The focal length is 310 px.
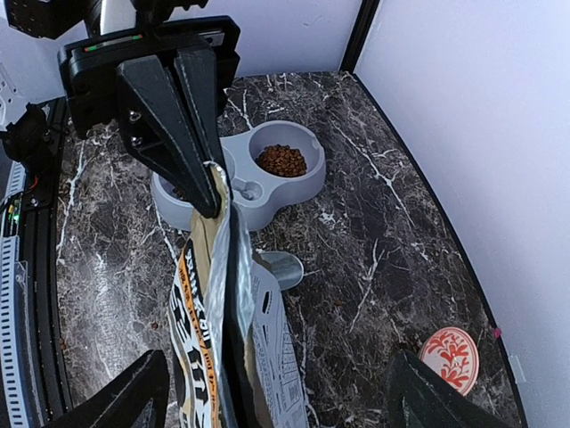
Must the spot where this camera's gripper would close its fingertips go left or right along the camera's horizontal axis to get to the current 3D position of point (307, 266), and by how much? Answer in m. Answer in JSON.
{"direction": "right", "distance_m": 0.048}

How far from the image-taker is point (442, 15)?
0.444m

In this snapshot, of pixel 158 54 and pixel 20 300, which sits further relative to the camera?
pixel 20 300

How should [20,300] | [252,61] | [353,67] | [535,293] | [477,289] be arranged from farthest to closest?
[353,67]
[252,61]
[477,289]
[535,293]
[20,300]

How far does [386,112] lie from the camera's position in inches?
27.42

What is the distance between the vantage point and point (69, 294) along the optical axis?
1.253 ft

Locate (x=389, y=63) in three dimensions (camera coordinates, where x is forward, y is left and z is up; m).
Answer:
(0.633, -0.269, 0.359)

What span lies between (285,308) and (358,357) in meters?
0.133

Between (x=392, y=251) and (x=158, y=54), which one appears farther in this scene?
(x=392, y=251)

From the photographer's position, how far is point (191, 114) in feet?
0.423

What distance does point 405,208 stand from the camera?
0.548 meters

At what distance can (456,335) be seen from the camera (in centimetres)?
38.9

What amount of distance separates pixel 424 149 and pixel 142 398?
66.9 centimetres

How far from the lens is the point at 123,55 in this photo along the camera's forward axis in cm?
11.5

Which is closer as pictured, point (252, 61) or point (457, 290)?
point (457, 290)

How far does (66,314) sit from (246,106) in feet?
1.700

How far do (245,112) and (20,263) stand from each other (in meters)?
0.519

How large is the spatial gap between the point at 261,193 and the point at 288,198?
5.4cm

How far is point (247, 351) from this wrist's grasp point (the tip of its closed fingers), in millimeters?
13

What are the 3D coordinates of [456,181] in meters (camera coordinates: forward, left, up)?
(0.534, -0.358, 0.066)

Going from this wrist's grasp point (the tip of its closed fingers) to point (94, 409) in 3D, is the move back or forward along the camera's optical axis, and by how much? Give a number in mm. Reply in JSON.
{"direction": "back", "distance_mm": 38}

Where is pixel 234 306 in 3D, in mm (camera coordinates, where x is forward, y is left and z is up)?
(111, 16, -34)

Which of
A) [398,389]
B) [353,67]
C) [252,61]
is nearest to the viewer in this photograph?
[398,389]

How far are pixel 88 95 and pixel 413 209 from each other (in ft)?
1.834

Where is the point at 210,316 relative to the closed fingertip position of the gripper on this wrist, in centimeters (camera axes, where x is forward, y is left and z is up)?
(1.2, 2.4, 1.5)

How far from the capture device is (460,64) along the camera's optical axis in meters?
0.448

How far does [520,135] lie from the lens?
0.373 m
